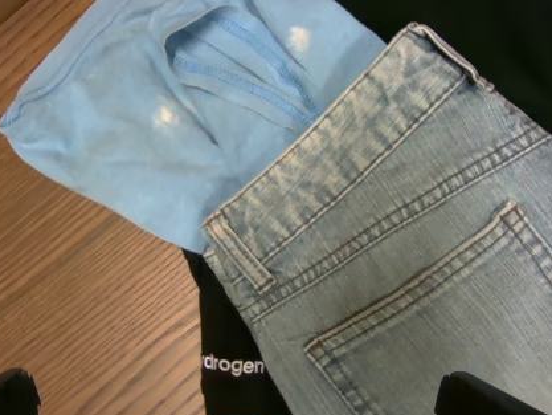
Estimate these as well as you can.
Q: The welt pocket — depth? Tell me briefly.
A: The welt pocket sits 219 mm from the camera.
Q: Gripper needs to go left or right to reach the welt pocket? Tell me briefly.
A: Measured against the claw, the welt pocket lies right.
